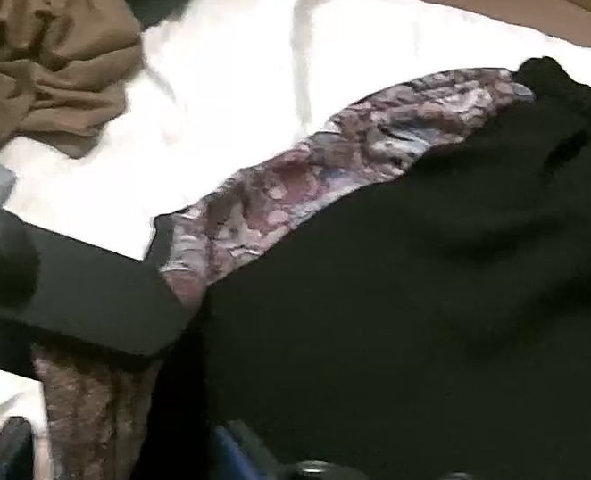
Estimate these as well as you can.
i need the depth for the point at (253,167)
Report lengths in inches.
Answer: Maybe 14.7 in.
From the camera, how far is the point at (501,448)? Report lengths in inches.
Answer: The camera is 10.6 in from the point at (501,448).
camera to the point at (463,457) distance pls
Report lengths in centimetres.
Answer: 26.8 cm, roughly.
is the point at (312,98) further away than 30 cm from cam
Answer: yep
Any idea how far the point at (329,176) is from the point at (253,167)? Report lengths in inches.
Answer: roughly 1.7 in
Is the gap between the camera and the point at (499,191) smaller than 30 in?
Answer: yep
